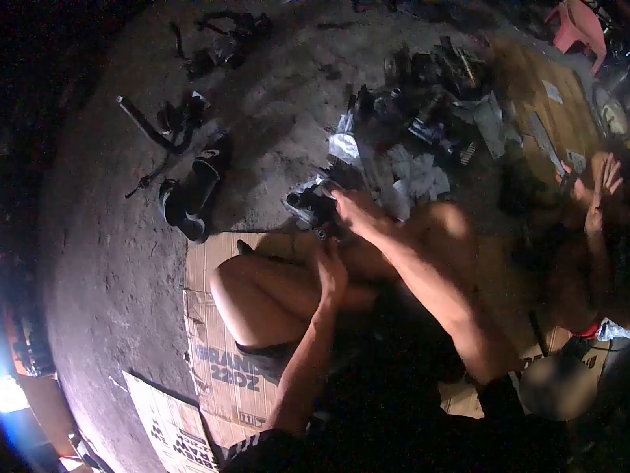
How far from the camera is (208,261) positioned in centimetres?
72.7

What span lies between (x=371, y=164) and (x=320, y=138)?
0.175 metres

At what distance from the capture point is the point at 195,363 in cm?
71.2

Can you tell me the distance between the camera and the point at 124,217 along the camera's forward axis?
2.818 feet

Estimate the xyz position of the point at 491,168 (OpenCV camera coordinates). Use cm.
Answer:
(47.8, -18.8, 51.1)

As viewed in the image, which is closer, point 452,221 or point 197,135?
point 452,221

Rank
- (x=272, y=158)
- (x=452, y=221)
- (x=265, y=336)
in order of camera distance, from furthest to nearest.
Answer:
(x=272, y=158) > (x=265, y=336) > (x=452, y=221)

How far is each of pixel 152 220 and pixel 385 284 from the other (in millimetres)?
870

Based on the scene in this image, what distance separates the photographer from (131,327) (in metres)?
0.817

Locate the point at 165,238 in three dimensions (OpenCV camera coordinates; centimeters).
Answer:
(-55.5, 0.7, 77.6)

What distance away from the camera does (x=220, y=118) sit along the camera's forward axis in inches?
29.20

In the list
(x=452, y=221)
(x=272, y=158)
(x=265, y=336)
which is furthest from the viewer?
(x=272, y=158)

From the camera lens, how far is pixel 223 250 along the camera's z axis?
2.371 feet

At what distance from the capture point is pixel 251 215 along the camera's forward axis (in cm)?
70.3

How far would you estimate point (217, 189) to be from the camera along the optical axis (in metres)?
0.725

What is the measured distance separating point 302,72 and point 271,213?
509mm

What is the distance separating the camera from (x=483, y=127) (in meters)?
0.532

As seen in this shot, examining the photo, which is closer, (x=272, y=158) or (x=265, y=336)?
(x=265, y=336)

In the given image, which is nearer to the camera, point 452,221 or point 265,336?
point 452,221

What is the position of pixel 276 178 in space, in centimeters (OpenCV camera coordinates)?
(-11.5, -17.0, 69.3)

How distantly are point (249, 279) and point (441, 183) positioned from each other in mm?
519

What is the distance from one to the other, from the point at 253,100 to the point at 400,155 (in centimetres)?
53.5

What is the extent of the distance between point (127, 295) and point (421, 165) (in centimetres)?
125.4
